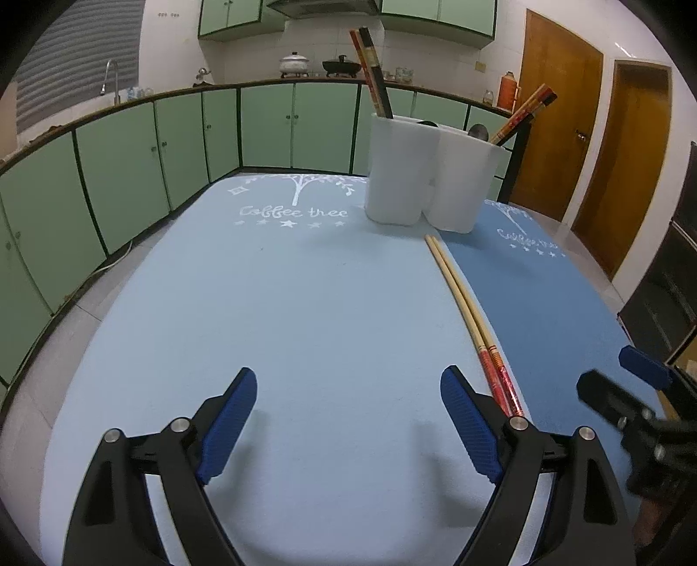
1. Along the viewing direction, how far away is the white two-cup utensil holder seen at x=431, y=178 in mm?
267 millimeters
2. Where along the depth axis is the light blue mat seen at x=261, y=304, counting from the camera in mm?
192 millimeters
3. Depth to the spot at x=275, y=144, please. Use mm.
1765 millimeters
